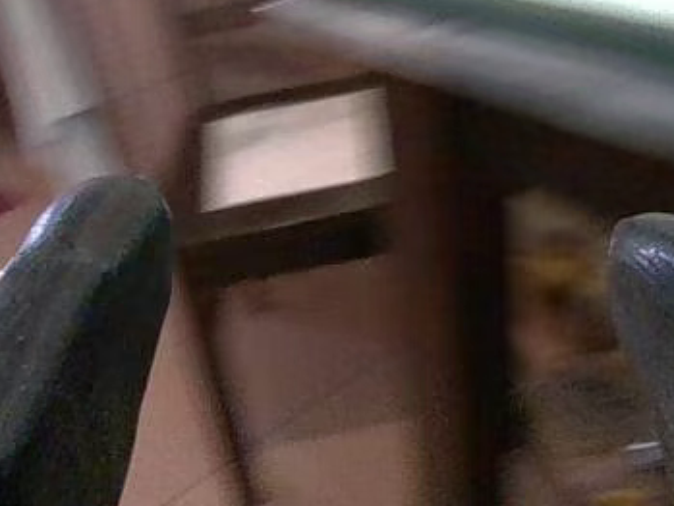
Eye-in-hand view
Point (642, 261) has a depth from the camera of 95 millimetres.
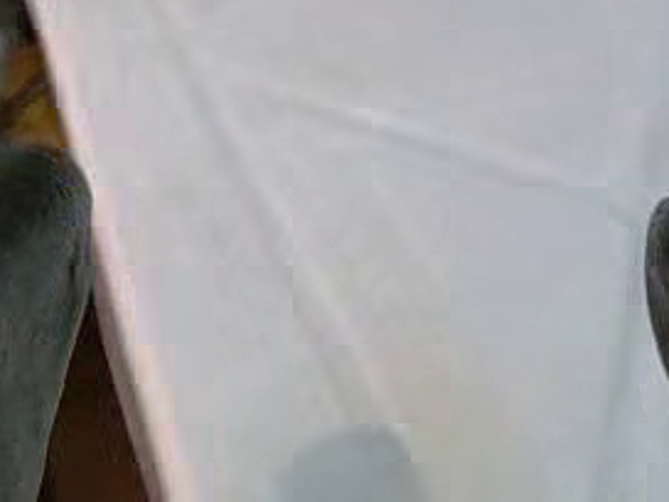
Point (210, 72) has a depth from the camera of 226 millimetres.
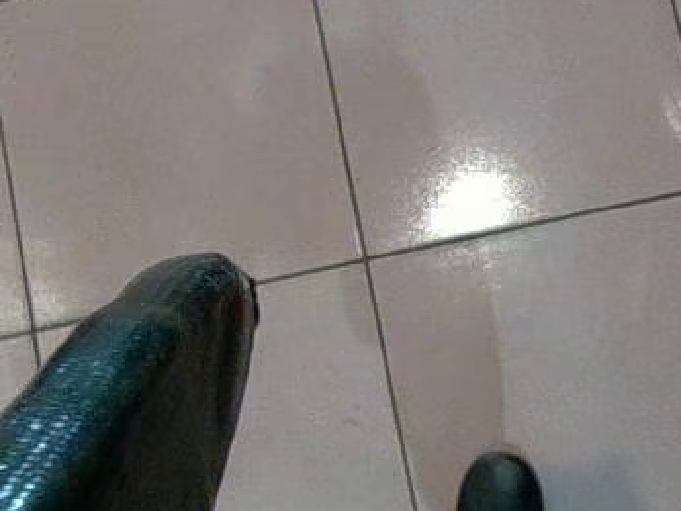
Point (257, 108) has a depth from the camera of 708 millimetres.
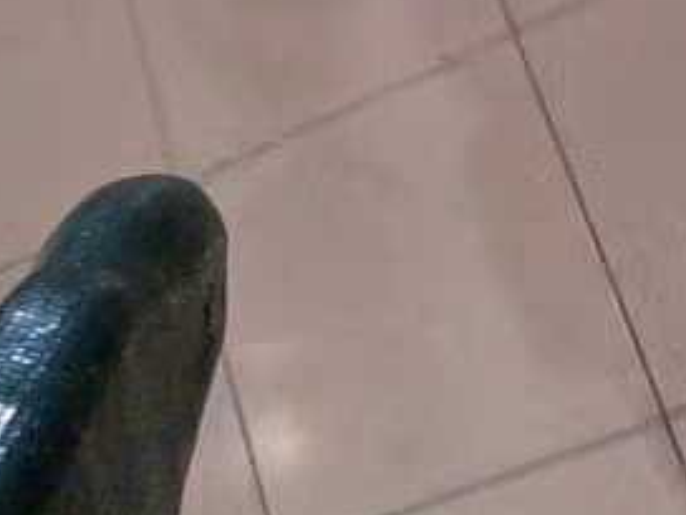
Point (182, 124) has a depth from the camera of 855 millimetres.
